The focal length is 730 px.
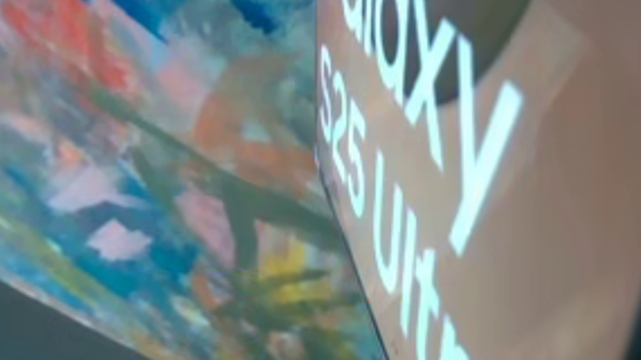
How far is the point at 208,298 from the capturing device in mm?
1444

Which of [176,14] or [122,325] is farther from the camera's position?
[122,325]

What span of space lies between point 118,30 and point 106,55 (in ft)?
0.182

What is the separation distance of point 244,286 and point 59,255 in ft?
1.261

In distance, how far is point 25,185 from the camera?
133.7cm

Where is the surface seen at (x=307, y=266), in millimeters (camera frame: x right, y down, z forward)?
(-21, 152, 1274)

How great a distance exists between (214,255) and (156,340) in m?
0.407

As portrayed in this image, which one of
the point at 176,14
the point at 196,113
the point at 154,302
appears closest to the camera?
the point at 176,14

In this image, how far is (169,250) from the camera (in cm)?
136.2

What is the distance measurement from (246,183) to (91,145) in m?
0.256

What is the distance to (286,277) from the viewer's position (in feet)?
4.315

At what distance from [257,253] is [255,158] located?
0.777ft

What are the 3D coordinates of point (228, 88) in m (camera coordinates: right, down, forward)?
(-0.122, -0.122, 1.027)

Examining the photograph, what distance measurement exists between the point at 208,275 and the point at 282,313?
0.159 metres

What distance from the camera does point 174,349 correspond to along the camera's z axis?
5.392 feet

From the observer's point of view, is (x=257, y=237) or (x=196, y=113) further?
(x=257, y=237)

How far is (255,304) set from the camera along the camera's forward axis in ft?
4.647

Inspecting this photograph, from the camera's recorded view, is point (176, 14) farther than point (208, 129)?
No

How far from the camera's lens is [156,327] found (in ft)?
5.207

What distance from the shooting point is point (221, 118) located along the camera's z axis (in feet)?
3.513

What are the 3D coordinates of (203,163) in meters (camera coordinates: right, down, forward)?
(-0.176, -0.024, 1.153)

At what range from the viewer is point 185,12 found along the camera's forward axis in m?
0.952

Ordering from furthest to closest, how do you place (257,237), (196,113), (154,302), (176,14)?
1. (154,302)
2. (257,237)
3. (196,113)
4. (176,14)
